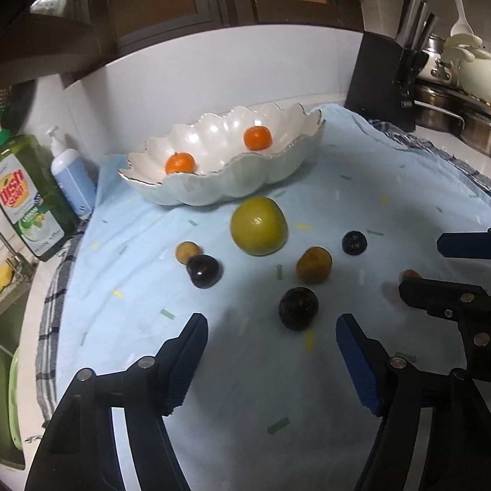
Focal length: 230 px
[request] How wide is the dark plum seen at (298, 307), for grasping purposes? Use metres.
[reply] ~0.024m.
[request] Let me know the depth of the dark plum seen at (298, 307). Use metres.
[reply] ~0.142m.
